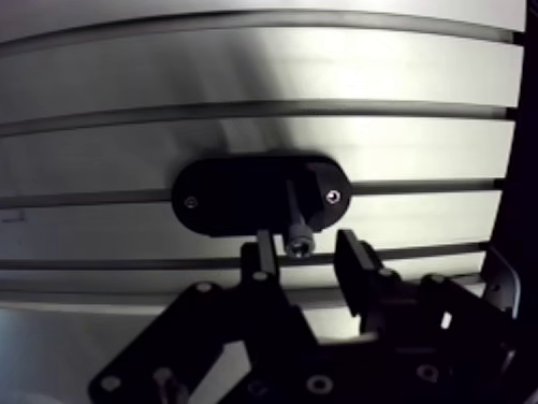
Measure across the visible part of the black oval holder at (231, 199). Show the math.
True size ≈ 10.3 cm
Opposite edges: (171, 194), (350, 196)
Size in the image = sqrt((350 - 171)^2 + (196 - 194)^2) = 179 px
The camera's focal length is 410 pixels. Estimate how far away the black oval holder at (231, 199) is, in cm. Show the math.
Depth = focal length * true size / size in the image = 410 * 10.3 / 179 = 23.6 cm
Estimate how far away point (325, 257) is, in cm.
26.8
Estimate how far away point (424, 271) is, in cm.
27.2
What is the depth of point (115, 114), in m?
0.227
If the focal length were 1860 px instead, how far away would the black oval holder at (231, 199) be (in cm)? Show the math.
Depth = focal length * true size / size in the image = 1860 * 10.3 / 179 = 107.0 cm
